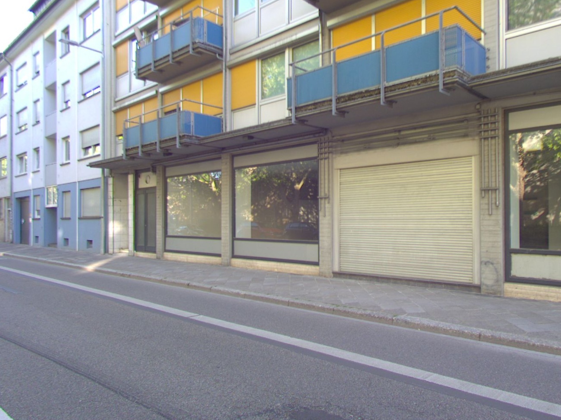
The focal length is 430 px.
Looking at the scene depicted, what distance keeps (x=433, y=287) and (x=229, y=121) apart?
7.93m

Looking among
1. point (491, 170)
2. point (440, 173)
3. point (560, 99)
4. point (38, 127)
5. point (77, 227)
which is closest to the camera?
point (560, 99)

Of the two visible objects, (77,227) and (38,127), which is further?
(38,127)

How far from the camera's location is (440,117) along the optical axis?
27.7ft

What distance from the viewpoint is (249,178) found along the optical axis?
1370 cm

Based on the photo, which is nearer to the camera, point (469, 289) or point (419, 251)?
point (469, 289)

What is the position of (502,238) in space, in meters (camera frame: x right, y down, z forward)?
(4.02, 0.51, 7.51)

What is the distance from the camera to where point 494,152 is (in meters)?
7.59

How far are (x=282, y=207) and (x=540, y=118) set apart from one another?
14.0m

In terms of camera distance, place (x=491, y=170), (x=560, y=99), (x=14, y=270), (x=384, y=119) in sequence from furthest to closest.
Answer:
(x=14, y=270) → (x=384, y=119) → (x=491, y=170) → (x=560, y=99)

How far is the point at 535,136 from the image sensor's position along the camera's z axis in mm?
7488

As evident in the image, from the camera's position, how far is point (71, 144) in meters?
22.4

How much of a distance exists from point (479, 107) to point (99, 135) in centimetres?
1695

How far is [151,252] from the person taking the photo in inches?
657

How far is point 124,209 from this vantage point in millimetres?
19343

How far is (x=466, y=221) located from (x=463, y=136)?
1.61 m

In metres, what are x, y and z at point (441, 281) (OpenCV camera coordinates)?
(3.21, 1.38, 8.35)

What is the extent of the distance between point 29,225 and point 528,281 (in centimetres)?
2958

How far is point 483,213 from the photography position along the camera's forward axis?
7765 millimetres

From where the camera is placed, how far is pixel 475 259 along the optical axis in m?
7.93

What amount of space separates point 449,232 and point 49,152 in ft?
80.5

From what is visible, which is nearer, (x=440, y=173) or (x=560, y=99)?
(x=560, y=99)

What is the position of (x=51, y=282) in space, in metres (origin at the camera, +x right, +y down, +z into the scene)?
(-6.01, 1.87, 11.80)
